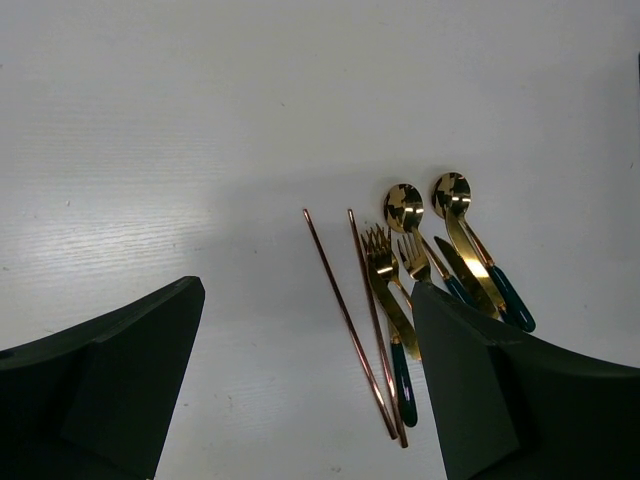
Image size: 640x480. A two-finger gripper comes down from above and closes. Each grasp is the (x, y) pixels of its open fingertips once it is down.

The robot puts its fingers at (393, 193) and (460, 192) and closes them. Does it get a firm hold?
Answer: No

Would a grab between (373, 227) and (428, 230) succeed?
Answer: No

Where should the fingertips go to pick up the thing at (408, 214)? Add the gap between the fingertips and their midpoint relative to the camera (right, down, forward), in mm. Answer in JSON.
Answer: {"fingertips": [[373, 209], [429, 210]], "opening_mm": 54, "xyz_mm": [73, -30, 352]}

